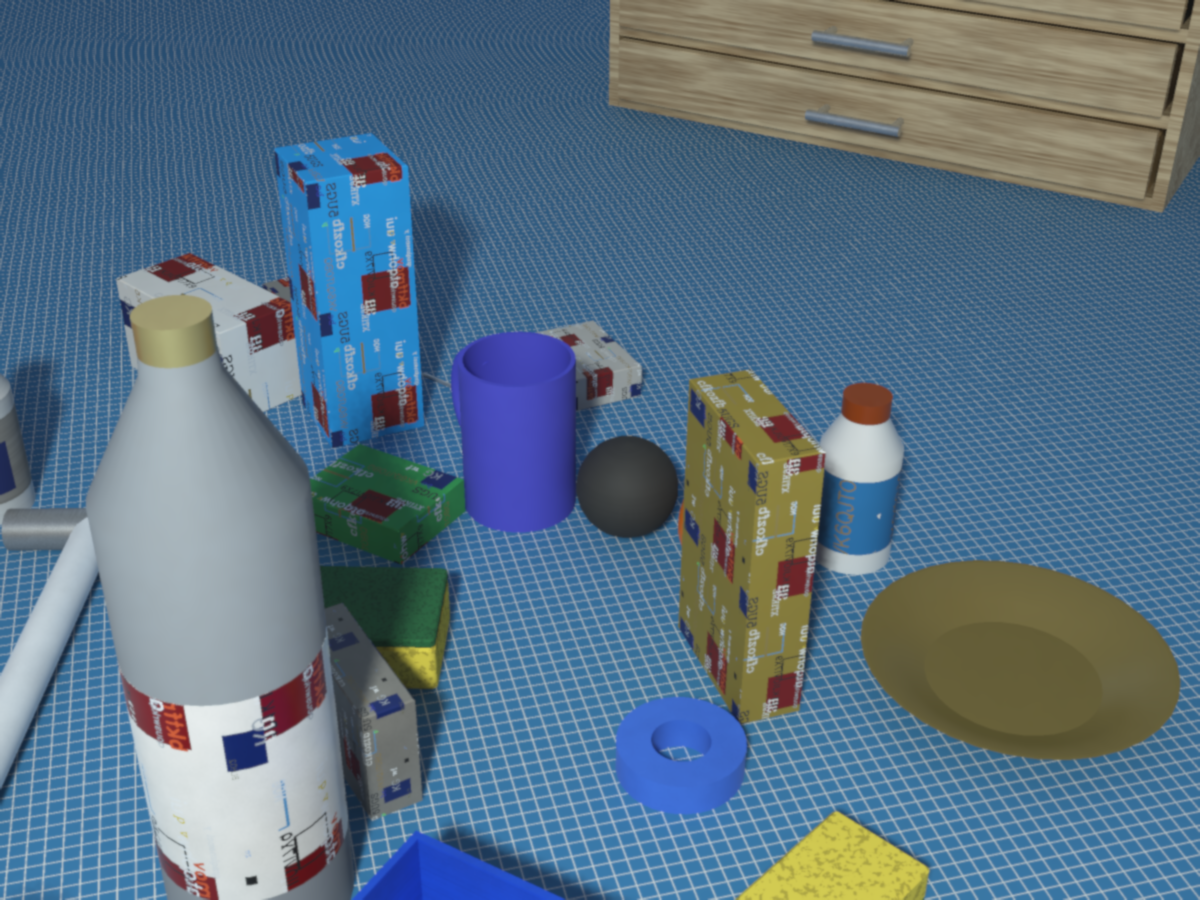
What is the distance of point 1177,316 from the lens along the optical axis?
126.2 centimetres

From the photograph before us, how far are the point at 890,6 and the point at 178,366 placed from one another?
111.3 centimetres

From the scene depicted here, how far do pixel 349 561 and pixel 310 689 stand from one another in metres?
0.324

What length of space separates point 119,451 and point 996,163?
1142 millimetres

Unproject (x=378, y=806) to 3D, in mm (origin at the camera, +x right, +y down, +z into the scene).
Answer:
(-113, 182, 758)

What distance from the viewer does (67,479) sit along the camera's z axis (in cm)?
103.2

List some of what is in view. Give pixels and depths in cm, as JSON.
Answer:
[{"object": "bottle", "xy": [859, 483], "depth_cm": 90.9}]

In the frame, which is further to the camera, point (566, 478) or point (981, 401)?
point (981, 401)

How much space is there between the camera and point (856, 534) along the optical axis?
92.9 cm

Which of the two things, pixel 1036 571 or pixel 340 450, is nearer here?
pixel 1036 571

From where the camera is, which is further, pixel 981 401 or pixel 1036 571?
pixel 981 401

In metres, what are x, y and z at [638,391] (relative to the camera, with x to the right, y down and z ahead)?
(0.029, -0.045, 1.135)

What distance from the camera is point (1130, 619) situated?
0.875m

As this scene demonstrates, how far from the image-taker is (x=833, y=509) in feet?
3.040

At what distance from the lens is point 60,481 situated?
40.55 inches

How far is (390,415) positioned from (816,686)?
1.282ft

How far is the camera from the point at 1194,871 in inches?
29.00

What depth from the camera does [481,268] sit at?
1334 millimetres
